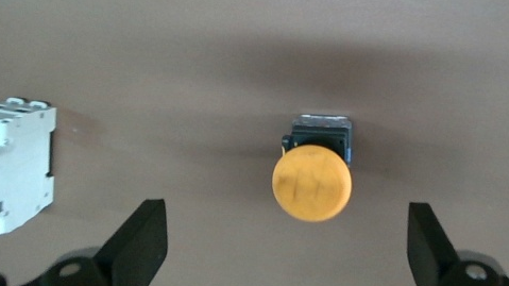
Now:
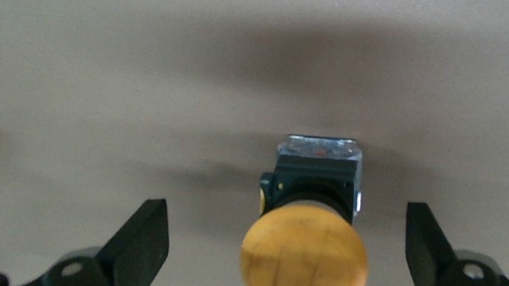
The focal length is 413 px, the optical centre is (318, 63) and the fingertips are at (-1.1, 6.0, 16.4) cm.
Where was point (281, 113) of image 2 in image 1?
[293, 100]
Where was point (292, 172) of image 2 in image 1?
[303, 135]
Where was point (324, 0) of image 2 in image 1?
[322, 18]
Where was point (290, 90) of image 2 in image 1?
[300, 83]
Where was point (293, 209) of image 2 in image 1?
[303, 148]
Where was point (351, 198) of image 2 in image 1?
[343, 149]
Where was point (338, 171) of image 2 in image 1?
[334, 134]
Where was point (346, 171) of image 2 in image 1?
[340, 133]
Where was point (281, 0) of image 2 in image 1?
[292, 19]
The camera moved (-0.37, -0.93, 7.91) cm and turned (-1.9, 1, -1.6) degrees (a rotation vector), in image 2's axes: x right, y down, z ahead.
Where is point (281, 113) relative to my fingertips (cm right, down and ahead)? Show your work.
In image 1: (293, 100)
Lens distortion: small
Without the rotation = (293, 100) rotated by (1.9, -1, 1.6) degrees = (285, 85)
Shift in y = 85 - 113 = -28 px
Pixels from centre = 85 - 63 = 22 px
Depth = (focal length * move down - pixels from centre * move ahead) / shift = (413 * (-0.93) - 22 * 7.91) / (-28) = (-384.09 - 174.02) / (-28) = -558.11 / (-28) = 19.9 cm
Right of the camera = (x - centre x) * depth / focal length = (281 - 318) * 19.9 / 413 = -1.8 cm
Down from the camera = (y - centre y) * depth / focal length = (113 - 63) * 19.9 / 413 = 2.4 cm
Offset = (right, down, depth) - fingertips = (-1.8, 2.4, 19.9) - (-1.1, 6.0, 16.4) = (-0.7, -3.6, 3.5) cm
If I closed now, would that point be between the fingertips? no
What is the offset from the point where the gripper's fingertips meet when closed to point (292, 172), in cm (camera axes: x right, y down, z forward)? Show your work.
In image 1: (303, 135)
Lens distortion: small
Without the rotation = (303, 135) rotated by (1.9, -1, 1.6) degrees = (294, 120)
Shift in y = 120 - 172 = -52 px
Pixels from centre = 120 - 63 = 57 px
Depth = (focal length * move down - pixels from centre * move ahead) / shift = (413 * (-0.93) - 57 * 7.91) / (-52) = (-384.09 - 450.87) / (-52) = -834.96 / (-52) = 16.1 cm
Right of the camera = (x - centre x) * depth / focal length = (292 - 318) * 16.1 / 413 = -1.0 cm
Down from the camera = (y - centre y) * depth / focal length = (172 - 63) * 16.1 / 413 = 4.2 cm
Offset = (right, down, depth) - fingertips = (-1.0, 4.2, 16.1) - (-1.1, 6.0, 16.4) = (0.1, -1.8, -0.3) cm
If I closed now, would that point be between the fingertips? maybe
